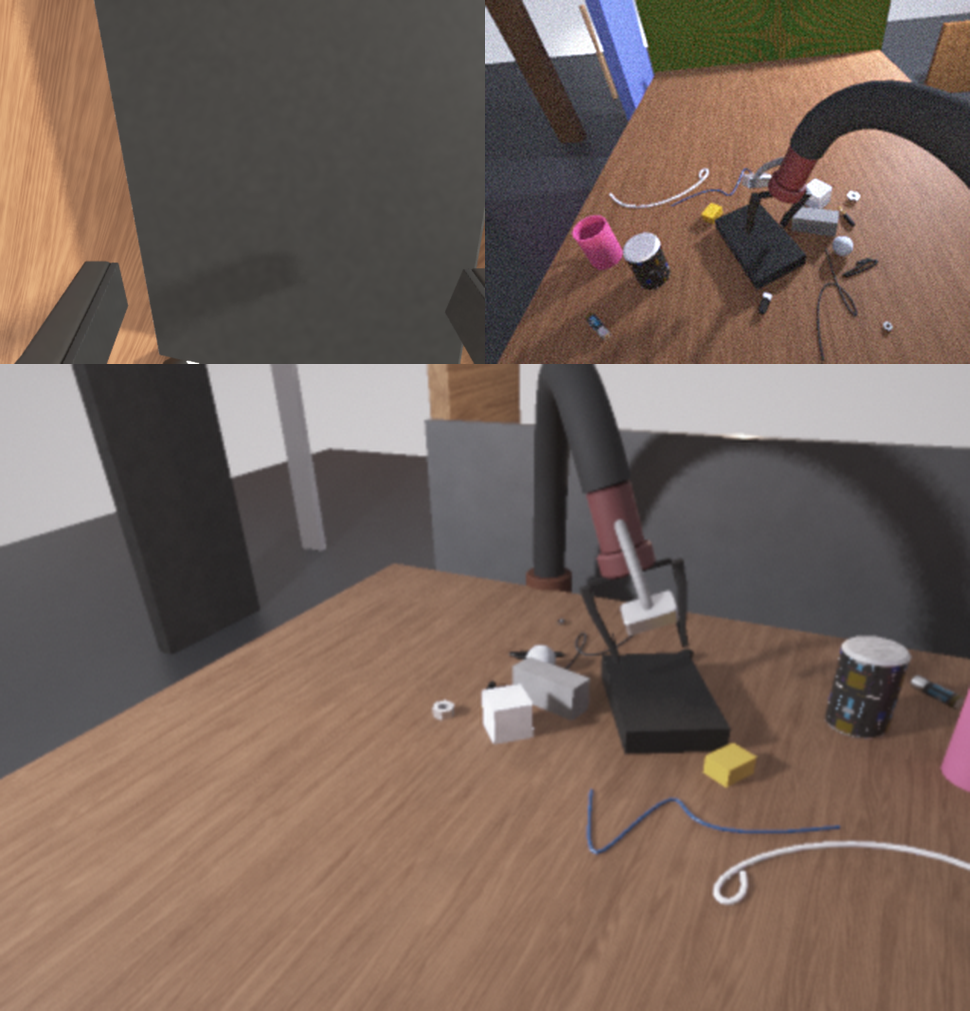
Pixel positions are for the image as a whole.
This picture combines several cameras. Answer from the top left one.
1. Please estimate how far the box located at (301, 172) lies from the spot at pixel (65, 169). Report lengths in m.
0.143
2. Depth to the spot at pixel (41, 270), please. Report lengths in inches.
9.3
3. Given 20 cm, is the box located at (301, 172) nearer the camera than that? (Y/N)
Y.
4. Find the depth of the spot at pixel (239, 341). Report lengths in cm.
15.4
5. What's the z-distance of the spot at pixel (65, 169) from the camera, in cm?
19.9
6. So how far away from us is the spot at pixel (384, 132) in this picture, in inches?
4.2
